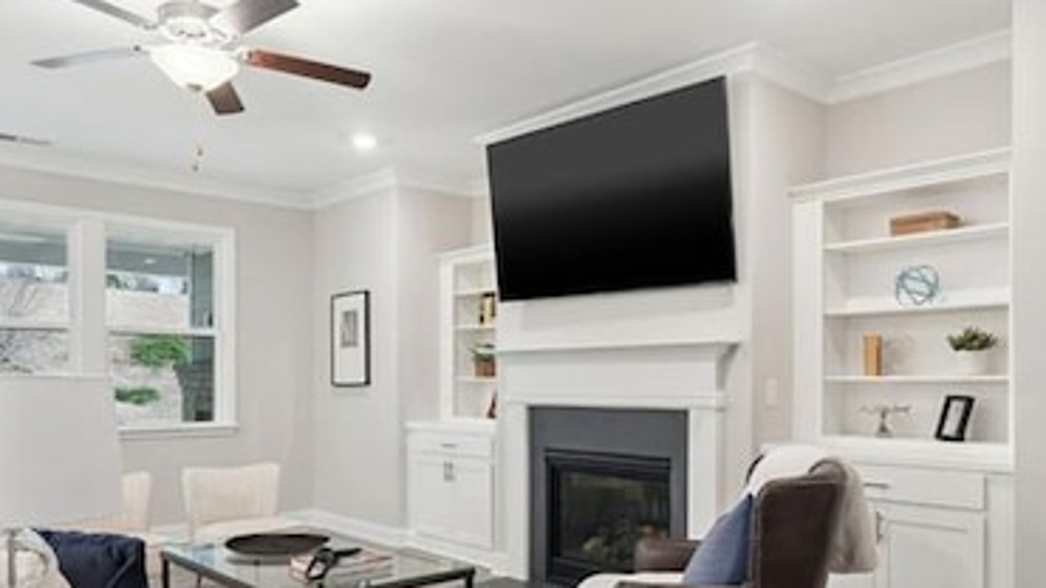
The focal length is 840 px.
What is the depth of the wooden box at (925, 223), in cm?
380.5
